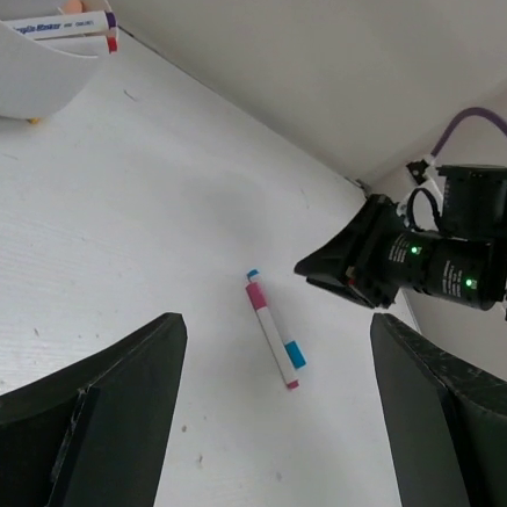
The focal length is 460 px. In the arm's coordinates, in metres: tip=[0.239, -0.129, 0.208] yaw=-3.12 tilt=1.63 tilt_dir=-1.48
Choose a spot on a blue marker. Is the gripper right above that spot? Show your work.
Blue marker: at (292, 347)
Spot straight below the gripper: (11, 479)
Error right in the image ~ 0.223 m
Error up in the image ~ 0.199 m
Image right, in the arm's axes = (cos(yaw), sin(yaw)) = (cos(-3.12), sin(-3.12)) = (-1.000, -0.022)
Image up, in the arm's axes = (-sin(yaw), cos(yaw)) = (0.022, -1.000)
Move = error right * image right + error up * image up = 0.223 * (-1.000, -0.022) + 0.199 * (0.022, -1.000) = (-0.219, -0.204) m
New position = tip + move = (0.239, -0.129) + (-0.219, -0.204) = (0.020, -0.333) m
Distance to move = sqrt((-0.219)**2 + (-0.204)**2) = 0.299 m
Lined up (within 0.02 m)? 0.299 >= 0.02, so no
